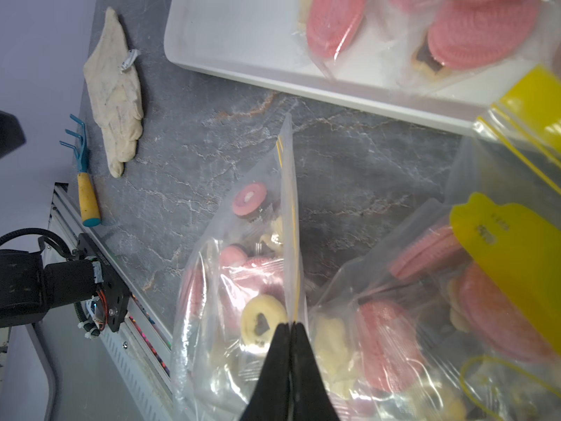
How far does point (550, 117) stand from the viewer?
0.299 feet

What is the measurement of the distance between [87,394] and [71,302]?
19.0cm

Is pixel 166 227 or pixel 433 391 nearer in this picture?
pixel 433 391

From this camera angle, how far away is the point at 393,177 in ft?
0.515

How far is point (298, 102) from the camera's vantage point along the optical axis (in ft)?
0.651

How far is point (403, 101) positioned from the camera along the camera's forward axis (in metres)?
0.148

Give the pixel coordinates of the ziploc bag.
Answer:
[200, 276]

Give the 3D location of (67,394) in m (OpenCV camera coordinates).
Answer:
(-0.427, 0.343, 0.493)

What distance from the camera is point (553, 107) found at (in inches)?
3.55

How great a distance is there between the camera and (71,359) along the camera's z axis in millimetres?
484

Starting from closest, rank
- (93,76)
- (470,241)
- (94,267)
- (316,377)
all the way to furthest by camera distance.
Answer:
(316,377) → (470,241) → (94,267) → (93,76)

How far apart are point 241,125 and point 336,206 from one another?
0.414ft

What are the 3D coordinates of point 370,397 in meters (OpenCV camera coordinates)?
(0.049, 0.094, 0.128)

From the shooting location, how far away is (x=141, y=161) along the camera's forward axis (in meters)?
0.349

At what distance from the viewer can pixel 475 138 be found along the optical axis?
0.368 ft

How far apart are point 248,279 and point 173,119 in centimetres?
23.0

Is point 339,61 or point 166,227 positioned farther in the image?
point 166,227
